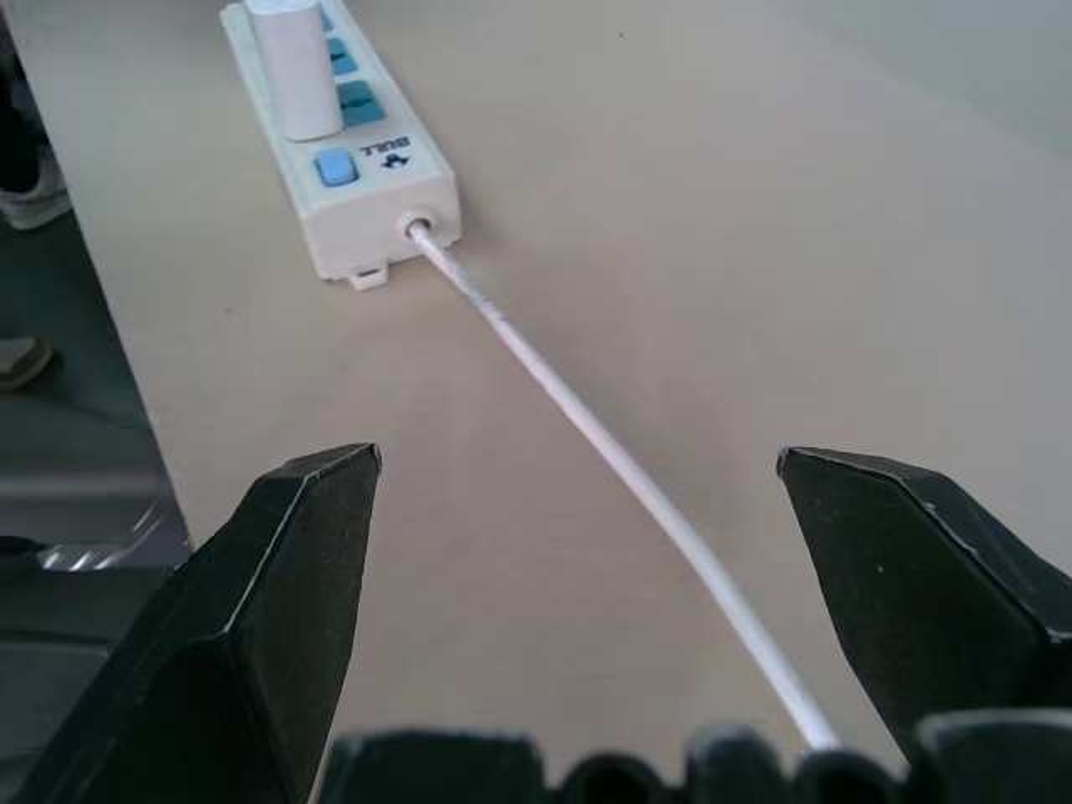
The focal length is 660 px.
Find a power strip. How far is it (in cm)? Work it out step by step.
Location: (365, 180)
Endpoints: (276, 156), (408, 105)
Span in pixels = sqrt((408 - 276)^2 + (156 - 105)^2) = 142 px
Real span ≈ 5.8 cm
Depth = focal length * real span / span in pixels = 660 * 5.8 / 142 = 27.0 cm
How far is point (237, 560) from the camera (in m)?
0.063
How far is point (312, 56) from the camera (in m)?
0.240
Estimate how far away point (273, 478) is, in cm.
7.7
